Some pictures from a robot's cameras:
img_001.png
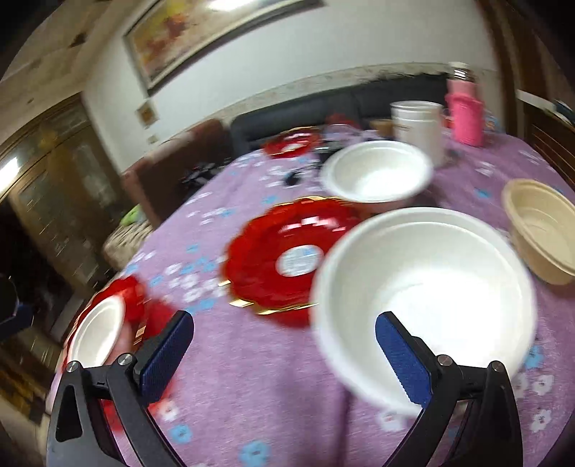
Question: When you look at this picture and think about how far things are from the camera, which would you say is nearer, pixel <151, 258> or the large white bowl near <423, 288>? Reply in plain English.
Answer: The large white bowl near <423, 288>, I think.

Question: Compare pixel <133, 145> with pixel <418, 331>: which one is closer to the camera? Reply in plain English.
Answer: Closer: pixel <418, 331>

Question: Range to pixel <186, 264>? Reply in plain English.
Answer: Depth: 30.3 cm.

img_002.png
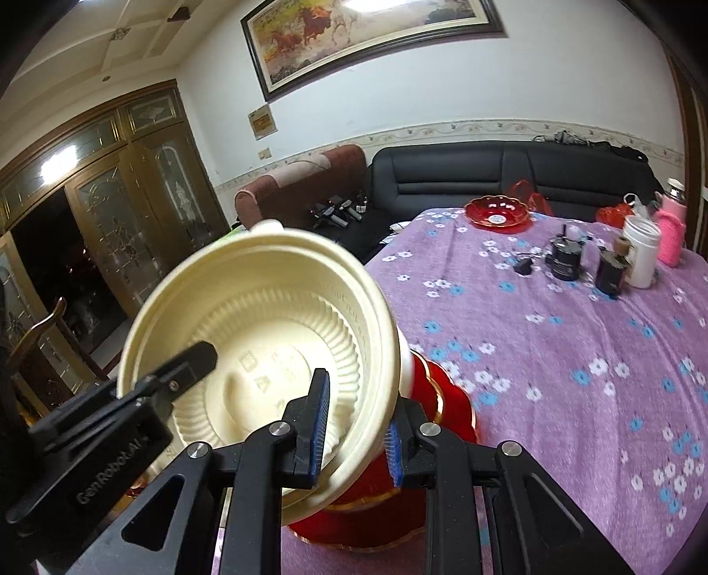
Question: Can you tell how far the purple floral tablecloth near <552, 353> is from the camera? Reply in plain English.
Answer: That's 25.8 cm.

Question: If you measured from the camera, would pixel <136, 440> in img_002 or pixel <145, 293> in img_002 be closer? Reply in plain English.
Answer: Pixel <136, 440> in img_002.

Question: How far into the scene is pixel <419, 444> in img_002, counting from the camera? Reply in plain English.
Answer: 7.3 cm or so.

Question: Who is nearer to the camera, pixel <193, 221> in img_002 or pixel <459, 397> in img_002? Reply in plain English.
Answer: Pixel <459, 397> in img_002 sits closer.

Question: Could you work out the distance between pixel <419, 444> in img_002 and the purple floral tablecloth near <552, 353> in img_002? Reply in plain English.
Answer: approx 29.0 cm

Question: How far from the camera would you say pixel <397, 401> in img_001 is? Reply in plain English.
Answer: Somewhere near 7.0 cm.

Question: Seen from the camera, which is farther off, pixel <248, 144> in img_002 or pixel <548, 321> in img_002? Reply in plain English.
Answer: Pixel <248, 144> in img_002 is the more distant one.

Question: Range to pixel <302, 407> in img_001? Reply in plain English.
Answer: Close to 12.2 cm.

